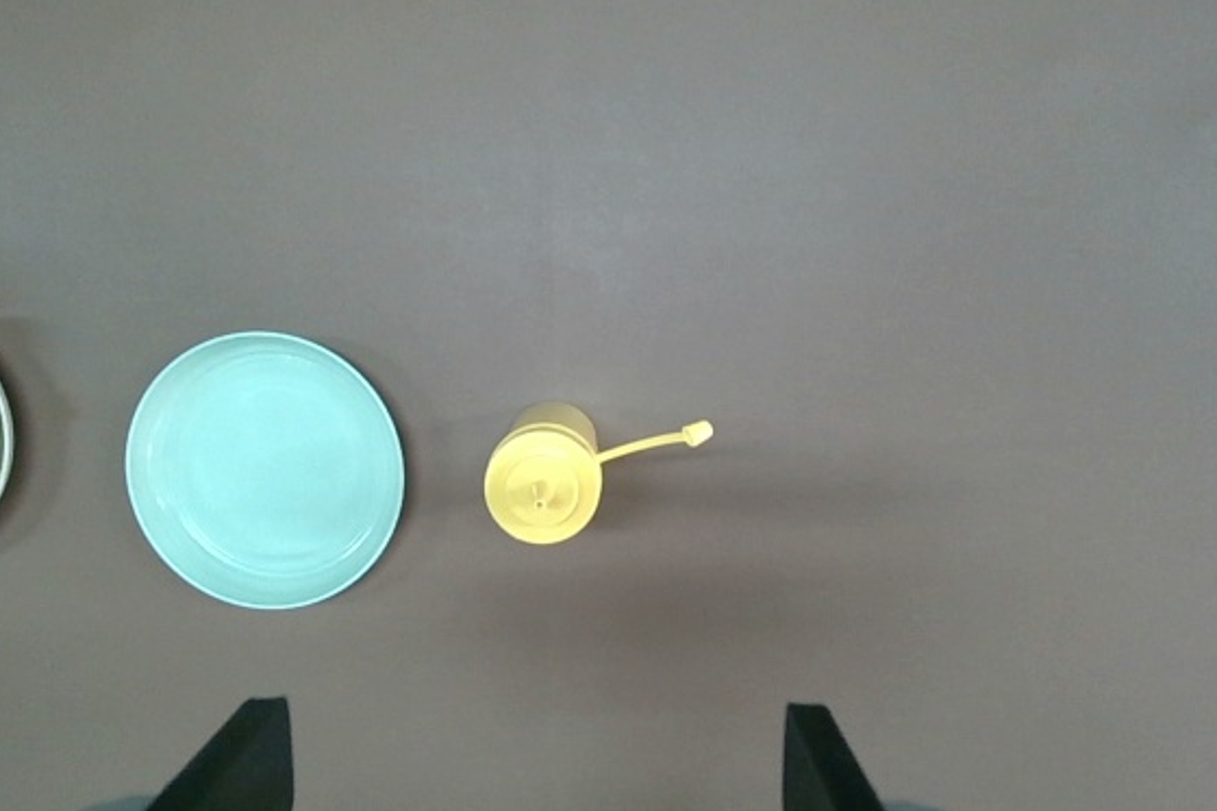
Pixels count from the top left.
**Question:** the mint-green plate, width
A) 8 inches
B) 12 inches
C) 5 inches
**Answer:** A

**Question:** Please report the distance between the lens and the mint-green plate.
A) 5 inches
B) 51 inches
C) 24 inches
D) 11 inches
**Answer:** C

